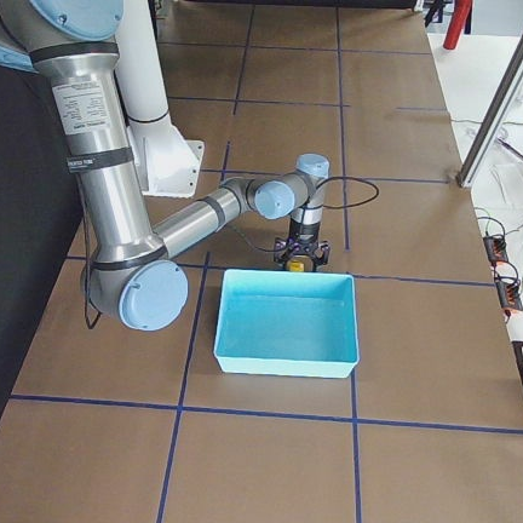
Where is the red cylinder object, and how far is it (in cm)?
(458, 18), 201.8 cm
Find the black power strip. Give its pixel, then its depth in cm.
(510, 300), 127.7 cm
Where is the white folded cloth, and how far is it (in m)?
(512, 184), 1.589 m
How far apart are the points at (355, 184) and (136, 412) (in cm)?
95.3
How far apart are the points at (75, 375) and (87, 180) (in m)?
0.596
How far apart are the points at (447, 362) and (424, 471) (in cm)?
27.2
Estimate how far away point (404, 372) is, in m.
1.074
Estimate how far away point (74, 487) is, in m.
0.929
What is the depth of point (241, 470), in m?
0.948
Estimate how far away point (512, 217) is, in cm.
150.5
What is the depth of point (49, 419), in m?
1.008
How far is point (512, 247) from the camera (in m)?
1.420
